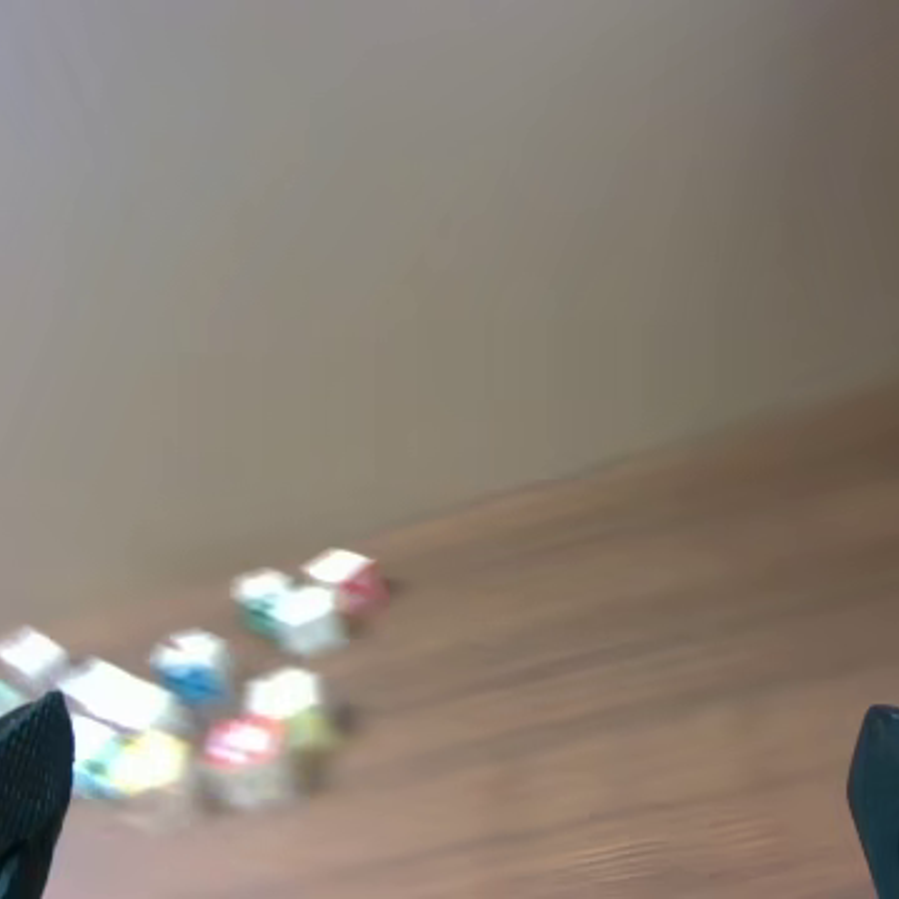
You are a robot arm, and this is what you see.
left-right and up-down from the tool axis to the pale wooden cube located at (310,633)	3.9 inches left / 10.0 inches down
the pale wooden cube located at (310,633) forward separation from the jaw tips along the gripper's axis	13.9 inches
